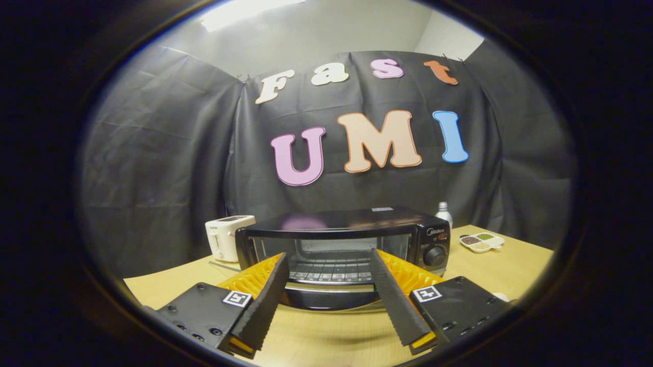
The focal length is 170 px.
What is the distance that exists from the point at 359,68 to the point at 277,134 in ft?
2.212

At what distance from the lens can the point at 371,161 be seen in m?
0.704

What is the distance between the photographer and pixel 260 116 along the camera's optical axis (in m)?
0.865

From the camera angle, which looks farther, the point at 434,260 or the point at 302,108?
the point at 302,108

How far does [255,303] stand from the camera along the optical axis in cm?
6.1

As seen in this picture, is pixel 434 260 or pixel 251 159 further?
pixel 251 159

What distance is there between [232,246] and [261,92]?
1.094 meters

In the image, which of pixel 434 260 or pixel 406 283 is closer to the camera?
pixel 406 283

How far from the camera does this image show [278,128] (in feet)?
2.714

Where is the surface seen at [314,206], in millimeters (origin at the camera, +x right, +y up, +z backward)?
(-75, -88, -771)

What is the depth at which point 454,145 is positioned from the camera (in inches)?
24.08

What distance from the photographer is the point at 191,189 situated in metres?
0.665

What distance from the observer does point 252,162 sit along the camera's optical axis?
2.786 ft

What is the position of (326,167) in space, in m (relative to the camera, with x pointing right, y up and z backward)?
(-0.020, 0.118, -0.753)

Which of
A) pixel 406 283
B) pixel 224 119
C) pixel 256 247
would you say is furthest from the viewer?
pixel 224 119

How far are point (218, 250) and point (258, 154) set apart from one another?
614 millimetres

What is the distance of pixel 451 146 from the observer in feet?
2.021

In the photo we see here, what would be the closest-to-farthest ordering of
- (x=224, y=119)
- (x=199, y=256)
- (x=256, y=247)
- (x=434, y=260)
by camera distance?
(x=434, y=260), (x=256, y=247), (x=199, y=256), (x=224, y=119)

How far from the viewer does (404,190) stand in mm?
679

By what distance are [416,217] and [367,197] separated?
46.7 centimetres

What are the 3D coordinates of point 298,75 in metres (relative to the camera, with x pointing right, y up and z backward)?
(-0.212, 0.863, -0.826)

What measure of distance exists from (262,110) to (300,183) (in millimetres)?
605

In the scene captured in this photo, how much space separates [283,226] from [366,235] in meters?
0.137
